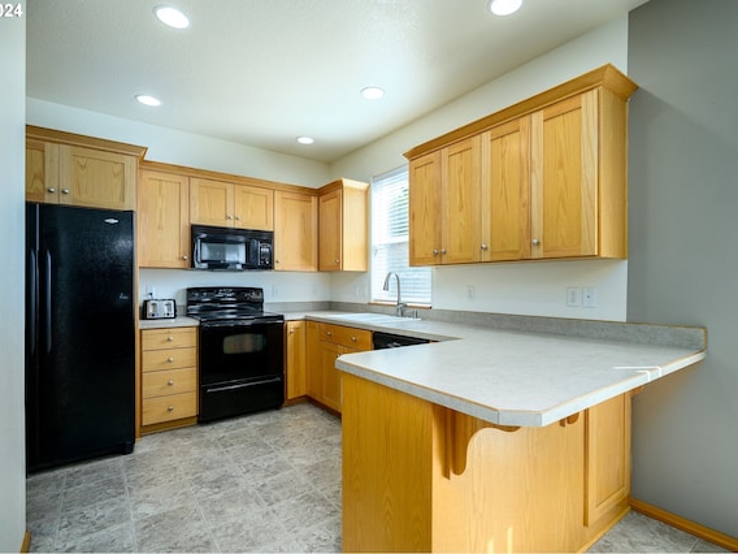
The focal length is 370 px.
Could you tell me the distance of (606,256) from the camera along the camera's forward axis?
189 centimetres

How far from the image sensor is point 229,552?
5.59 feet

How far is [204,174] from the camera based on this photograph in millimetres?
3545

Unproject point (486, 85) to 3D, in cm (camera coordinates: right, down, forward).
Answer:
(89, -144, 276)

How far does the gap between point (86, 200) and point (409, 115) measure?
2637mm

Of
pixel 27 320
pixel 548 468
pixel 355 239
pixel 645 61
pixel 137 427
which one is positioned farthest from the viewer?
pixel 355 239

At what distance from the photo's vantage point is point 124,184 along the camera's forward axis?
286cm

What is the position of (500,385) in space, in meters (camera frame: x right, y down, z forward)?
(0.40, 0.33, 1.11)

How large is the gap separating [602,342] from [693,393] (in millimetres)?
445

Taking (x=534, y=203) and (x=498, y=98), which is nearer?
(x=534, y=203)

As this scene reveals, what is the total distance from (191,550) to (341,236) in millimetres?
2787

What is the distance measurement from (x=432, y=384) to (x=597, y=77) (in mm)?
1735

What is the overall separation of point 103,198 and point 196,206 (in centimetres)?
80

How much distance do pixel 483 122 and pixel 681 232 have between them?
4.04 feet

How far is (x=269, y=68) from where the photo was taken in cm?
257

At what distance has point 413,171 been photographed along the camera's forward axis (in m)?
2.88

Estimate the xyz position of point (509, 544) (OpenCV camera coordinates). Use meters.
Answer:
(0.52, 0.99, 1.35)

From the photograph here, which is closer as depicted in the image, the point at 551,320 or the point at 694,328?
the point at 694,328

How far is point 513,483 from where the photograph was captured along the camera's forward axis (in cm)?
137

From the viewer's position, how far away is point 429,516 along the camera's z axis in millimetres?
1111

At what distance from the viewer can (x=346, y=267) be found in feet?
12.7

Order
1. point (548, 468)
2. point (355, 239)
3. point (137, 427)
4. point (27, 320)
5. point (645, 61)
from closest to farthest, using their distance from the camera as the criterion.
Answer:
1. point (548, 468)
2. point (645, 61)
3. point (27, 320)
4. point (137, 427)
5. point (355, 239)

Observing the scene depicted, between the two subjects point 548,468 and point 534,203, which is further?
point 534,203
